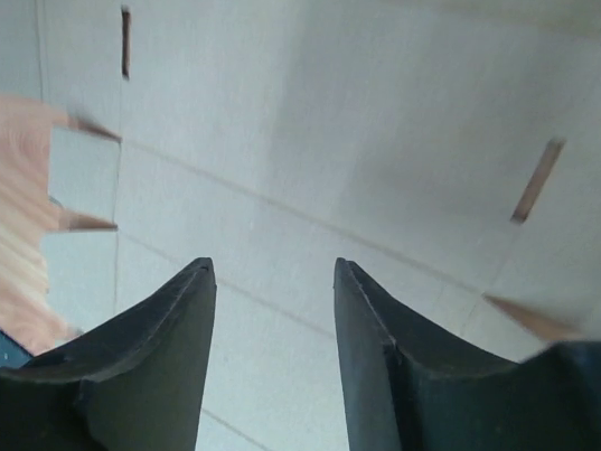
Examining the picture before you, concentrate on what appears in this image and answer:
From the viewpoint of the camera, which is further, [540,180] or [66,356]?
[540,180]

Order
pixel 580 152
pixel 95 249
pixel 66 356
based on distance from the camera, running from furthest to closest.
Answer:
pixel 95 249 → pixel 580 152 → pixel 66 356

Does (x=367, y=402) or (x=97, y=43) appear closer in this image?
(x=367, y=402)

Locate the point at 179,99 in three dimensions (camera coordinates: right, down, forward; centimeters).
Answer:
(-5.4, -5.6, 21.0)

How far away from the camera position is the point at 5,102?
261mm

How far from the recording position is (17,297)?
32.7cm

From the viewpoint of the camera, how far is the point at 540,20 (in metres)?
0.145

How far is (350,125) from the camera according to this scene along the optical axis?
18.1 centimetres

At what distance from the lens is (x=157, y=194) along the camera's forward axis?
23.5 cm

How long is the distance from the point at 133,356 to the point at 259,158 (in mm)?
139

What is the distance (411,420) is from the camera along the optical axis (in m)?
0.061

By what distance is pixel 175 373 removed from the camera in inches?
3.52

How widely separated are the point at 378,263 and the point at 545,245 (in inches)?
2.36

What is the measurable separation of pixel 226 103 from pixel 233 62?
1.7cm

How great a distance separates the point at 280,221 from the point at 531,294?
0.101 metres

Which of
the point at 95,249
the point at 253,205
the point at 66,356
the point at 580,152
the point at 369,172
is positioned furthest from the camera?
the point at 95,249

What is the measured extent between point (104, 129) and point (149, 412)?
0.196 meters

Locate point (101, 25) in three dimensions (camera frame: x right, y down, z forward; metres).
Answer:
(-0.092, -0.093, 0.214)

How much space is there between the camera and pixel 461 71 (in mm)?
159

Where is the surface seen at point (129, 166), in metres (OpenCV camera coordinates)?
(-0.086, -0.030, 0.237)

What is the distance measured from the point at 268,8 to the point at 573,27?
4.00 inches

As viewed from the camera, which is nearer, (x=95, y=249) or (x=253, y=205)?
(x=253, y=205)

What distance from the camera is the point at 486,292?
182mm
